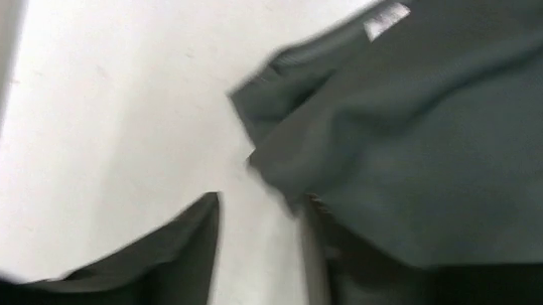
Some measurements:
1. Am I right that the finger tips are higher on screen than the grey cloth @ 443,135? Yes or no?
No.
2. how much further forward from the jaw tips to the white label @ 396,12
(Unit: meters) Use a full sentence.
The white label @ 396,12 lies ahead of the gripper tips, along the gripper axis, by 0.101 m.
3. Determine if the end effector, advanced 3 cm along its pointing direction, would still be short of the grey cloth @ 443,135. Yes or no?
yes
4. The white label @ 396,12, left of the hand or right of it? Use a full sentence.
In the photo, the white label @ 396,12 is found to the right of the gripper.
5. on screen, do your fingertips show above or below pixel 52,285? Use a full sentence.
The fingertips appear above pixel 52,285 in the shot.
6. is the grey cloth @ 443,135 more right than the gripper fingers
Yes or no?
yes
